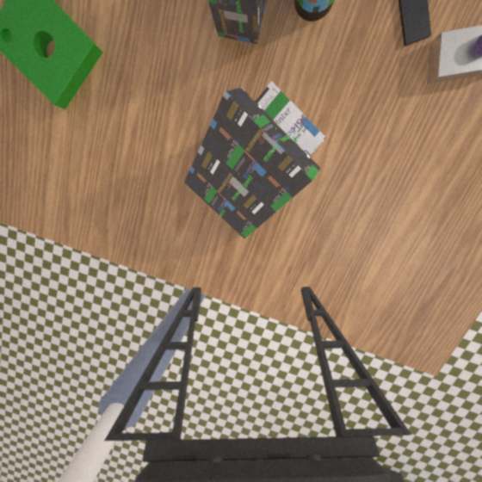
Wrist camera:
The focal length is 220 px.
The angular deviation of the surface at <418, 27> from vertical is 90°.
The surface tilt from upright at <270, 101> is 90°.
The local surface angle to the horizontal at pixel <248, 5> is 90°.
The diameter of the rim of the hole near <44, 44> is 3.2cm.
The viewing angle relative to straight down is 14°.
